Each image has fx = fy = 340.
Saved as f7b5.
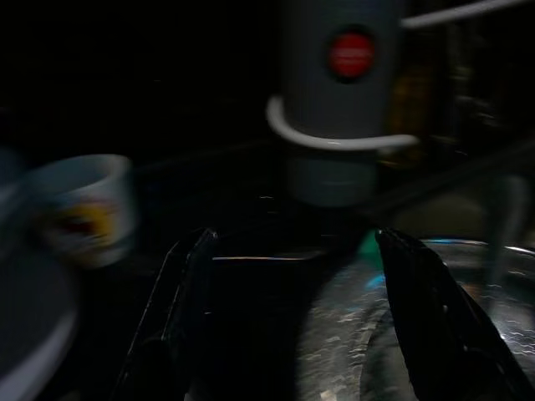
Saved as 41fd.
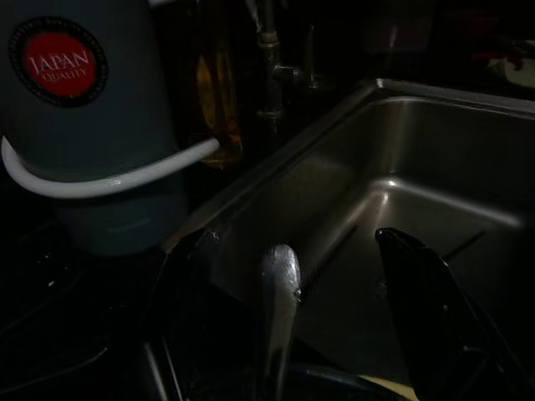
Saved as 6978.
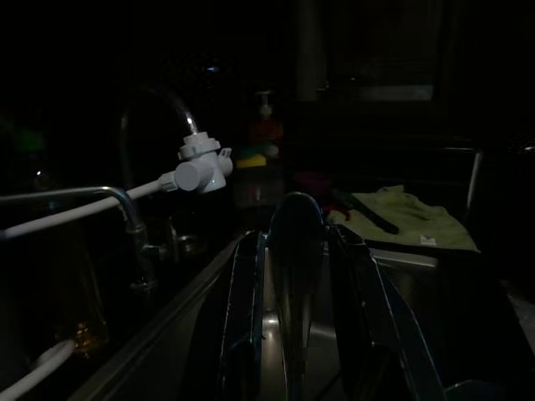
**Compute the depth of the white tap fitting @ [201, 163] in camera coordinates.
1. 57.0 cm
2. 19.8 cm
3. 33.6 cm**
3.

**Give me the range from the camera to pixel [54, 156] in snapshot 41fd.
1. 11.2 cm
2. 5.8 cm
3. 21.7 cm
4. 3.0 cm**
3.

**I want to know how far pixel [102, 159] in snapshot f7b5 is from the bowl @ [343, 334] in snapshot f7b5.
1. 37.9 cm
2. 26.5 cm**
2.

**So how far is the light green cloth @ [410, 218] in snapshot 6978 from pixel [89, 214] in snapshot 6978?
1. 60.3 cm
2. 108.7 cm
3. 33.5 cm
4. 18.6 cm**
1.

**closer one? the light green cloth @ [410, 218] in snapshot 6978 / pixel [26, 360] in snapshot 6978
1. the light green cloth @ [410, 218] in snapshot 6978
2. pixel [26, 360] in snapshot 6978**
2.

